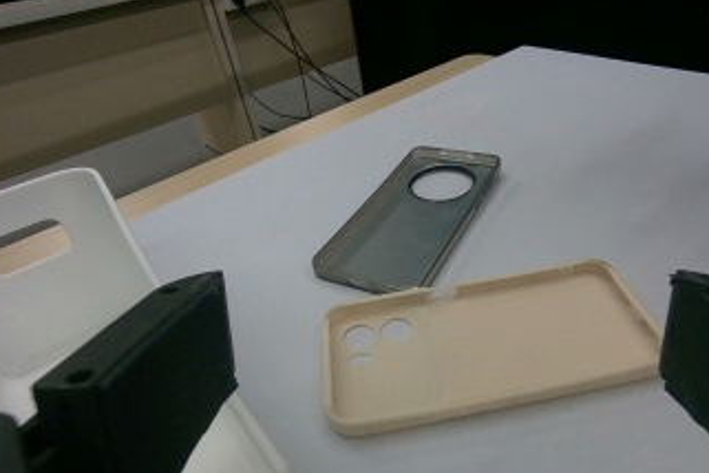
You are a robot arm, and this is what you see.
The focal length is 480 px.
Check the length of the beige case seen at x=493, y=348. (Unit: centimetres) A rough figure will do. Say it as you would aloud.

seventeen centimetres

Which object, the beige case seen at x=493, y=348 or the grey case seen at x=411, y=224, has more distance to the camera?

the grey case

